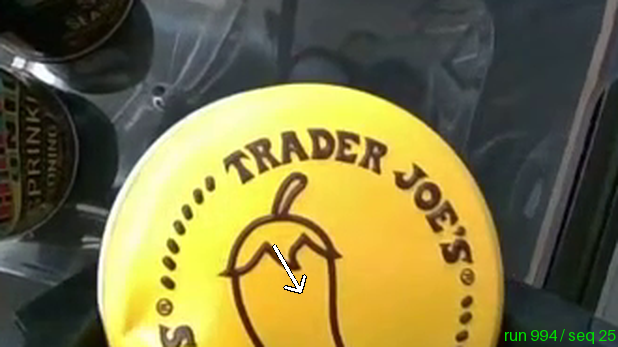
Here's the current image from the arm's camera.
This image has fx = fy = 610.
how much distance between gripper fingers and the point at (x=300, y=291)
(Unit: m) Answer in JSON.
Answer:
{"estimate_m": 0.041}
